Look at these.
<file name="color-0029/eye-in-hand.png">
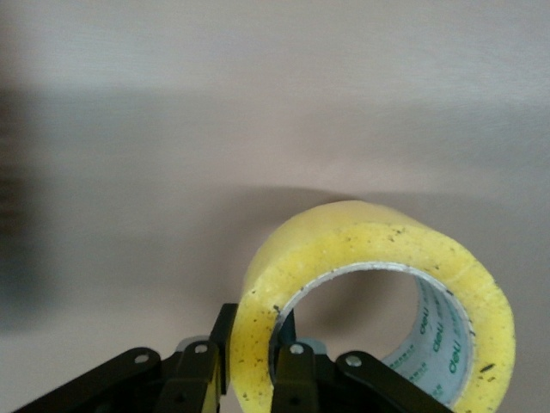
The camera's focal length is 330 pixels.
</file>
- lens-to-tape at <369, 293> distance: 22.1 cm
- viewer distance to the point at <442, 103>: 18.3 cm
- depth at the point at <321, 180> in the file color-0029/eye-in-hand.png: 19.9 cm
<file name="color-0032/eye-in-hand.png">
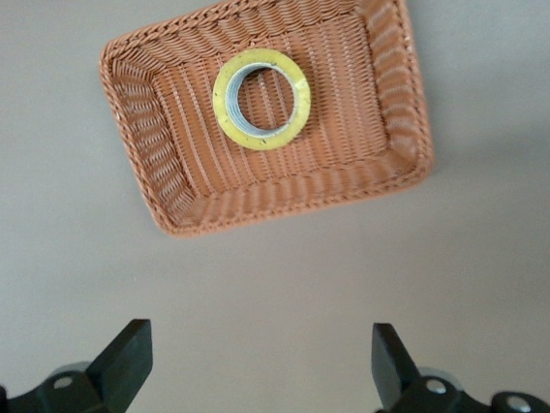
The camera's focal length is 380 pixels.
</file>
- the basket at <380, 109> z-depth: 46.0 cm
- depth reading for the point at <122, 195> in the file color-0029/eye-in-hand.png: 20.7 cm
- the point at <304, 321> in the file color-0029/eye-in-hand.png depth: 23.0 cm
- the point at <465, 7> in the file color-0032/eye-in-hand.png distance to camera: 41.7 cm
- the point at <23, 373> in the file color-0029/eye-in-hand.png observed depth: 25.4 cm
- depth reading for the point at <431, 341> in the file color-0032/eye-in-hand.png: 54.4 cm
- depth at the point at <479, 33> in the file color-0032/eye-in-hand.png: 42.3 cm
